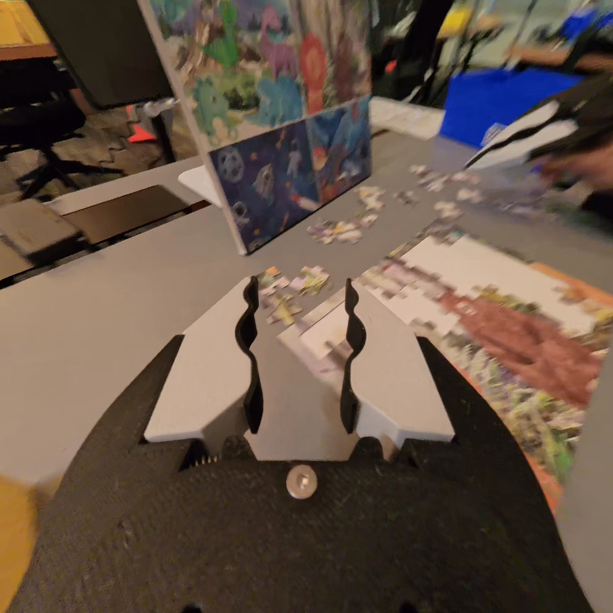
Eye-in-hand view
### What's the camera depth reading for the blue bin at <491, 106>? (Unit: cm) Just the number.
49.5

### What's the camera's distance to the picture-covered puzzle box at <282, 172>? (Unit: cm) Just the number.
31.3

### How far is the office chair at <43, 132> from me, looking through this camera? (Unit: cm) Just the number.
139.1

